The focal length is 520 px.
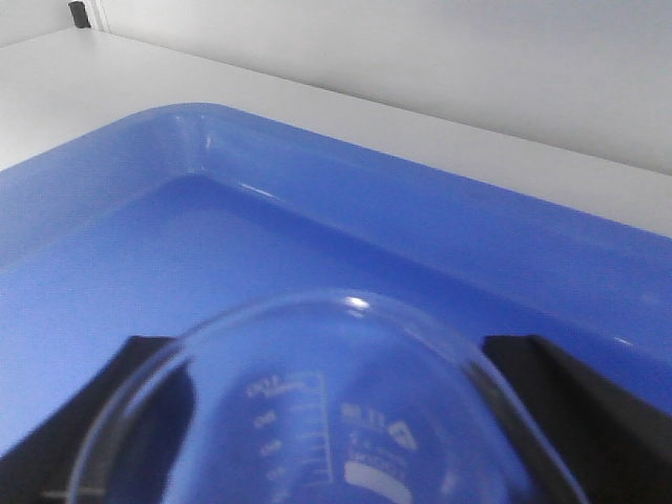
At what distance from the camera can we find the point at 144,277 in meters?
0.212

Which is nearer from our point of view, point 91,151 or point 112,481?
point 112,481

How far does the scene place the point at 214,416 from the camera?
0.147 m

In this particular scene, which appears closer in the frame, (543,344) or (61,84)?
(543,344)

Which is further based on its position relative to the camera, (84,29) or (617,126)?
(84,29)

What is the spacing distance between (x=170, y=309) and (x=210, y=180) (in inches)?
3.01

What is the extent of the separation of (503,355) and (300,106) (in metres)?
0.254

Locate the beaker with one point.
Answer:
(347, 421)

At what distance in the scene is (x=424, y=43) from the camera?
0.306 m

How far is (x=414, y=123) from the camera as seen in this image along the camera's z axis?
30.4 cm

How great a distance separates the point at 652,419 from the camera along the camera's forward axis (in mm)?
74

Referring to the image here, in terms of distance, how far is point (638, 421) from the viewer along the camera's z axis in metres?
0.073

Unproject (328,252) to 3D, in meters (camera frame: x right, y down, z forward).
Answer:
(-0.003, 0.008, 0.225)

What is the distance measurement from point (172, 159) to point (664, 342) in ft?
0.716

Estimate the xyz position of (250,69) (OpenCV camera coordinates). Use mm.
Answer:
(-61, -118, 374)

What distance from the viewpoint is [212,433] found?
0.488 feet

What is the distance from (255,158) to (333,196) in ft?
0.140

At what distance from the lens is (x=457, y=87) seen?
1.018ft
